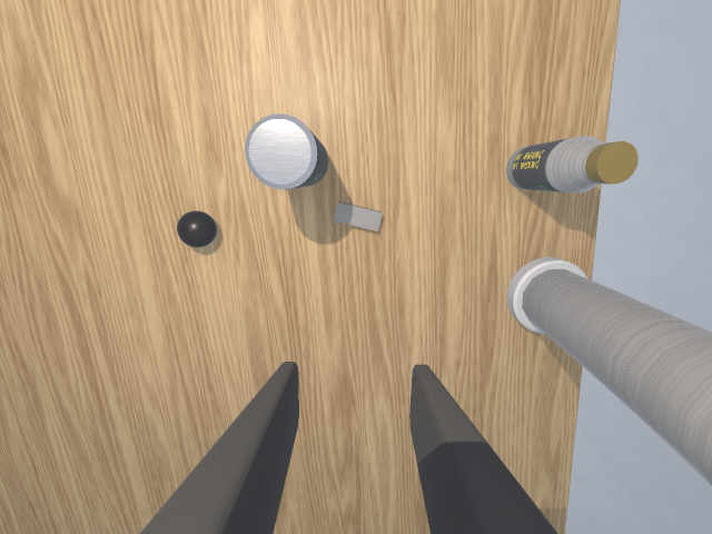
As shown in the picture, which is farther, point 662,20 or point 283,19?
point 662,20

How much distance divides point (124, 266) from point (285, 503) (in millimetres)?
386

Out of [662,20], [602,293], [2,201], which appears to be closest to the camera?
[602,293]

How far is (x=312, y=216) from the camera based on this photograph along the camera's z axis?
1.305 feet

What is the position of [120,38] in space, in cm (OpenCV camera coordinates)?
(-23.7, -23.0, 35.3)

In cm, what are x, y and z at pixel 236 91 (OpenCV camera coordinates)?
(-12.5, -18.3, 36.6)

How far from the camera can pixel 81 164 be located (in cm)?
38.2

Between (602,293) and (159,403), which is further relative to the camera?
(159,403)

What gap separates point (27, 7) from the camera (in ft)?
1.133

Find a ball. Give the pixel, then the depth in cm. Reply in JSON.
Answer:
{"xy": [197, 229], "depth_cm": 36.2}

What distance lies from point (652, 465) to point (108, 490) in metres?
1.680

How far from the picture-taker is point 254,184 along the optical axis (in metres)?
0.389

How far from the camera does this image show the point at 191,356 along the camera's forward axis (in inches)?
17.28

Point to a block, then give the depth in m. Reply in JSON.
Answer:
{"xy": [357, 216], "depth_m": 0.386}

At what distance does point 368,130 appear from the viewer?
376 mm

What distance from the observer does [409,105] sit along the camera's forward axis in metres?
0.370

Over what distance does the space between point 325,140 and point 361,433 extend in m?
0.372

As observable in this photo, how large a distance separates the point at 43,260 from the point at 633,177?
4.438ft

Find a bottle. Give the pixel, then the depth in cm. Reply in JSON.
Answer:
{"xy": [571, 165], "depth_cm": 28.1}

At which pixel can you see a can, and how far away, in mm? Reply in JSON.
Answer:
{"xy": [285, 152], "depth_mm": 253}

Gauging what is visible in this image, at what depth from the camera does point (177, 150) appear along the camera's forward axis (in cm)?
37.9
